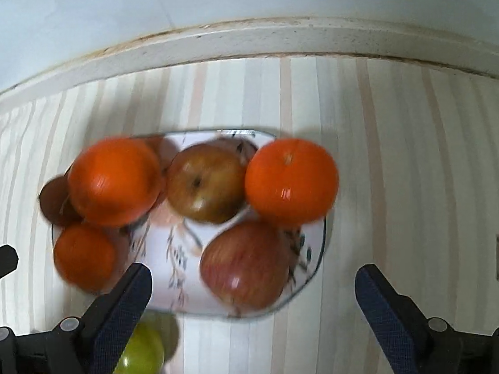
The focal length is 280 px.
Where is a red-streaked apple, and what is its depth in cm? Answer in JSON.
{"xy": [245, 271], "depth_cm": 16.2}
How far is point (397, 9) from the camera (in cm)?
20.3
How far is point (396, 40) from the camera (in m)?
0.235
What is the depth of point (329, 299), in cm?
21.3
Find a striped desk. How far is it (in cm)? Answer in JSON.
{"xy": [410, 178], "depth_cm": 22.7}
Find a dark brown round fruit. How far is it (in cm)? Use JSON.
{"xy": [55, 202], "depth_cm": 20.2}
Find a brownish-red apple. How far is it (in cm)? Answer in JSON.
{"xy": [207, 182], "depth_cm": 18.6}
